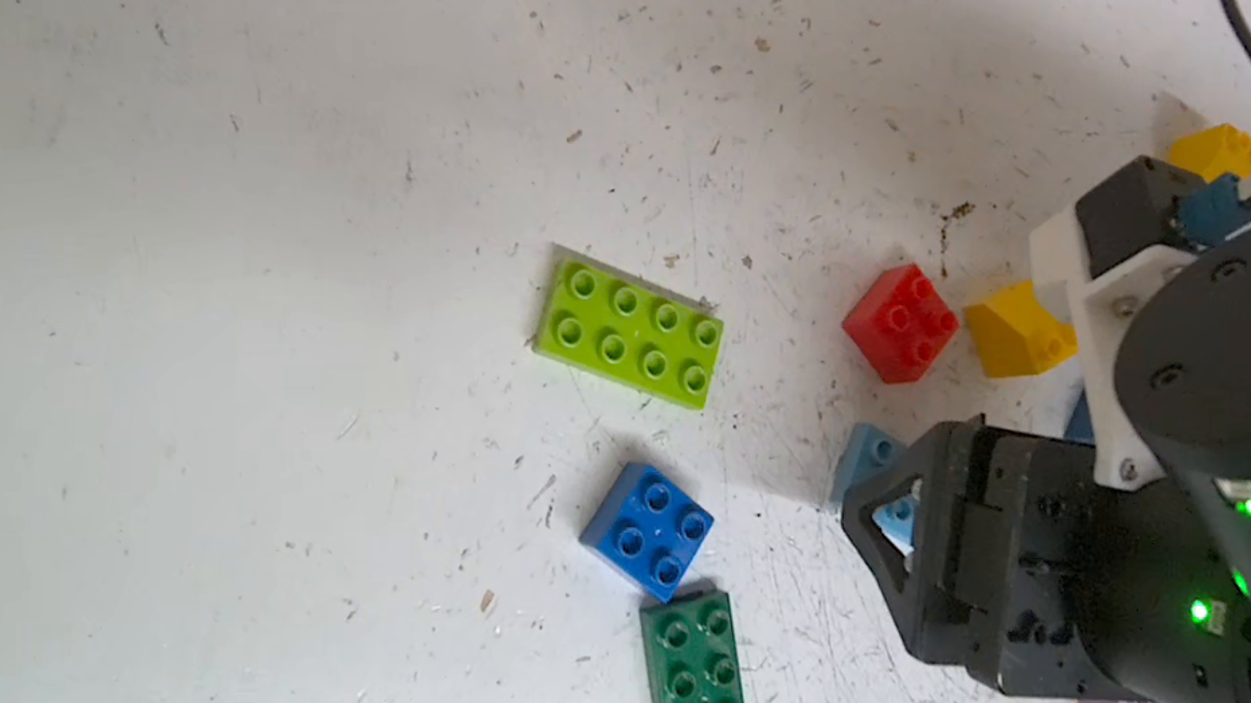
The camera's distance to the blue square lego brick located at <644, 530> comes out to 29.8 centimeters.
The width across the blue square lego brick located at <644, 530> works out to 3.6 centimeters.
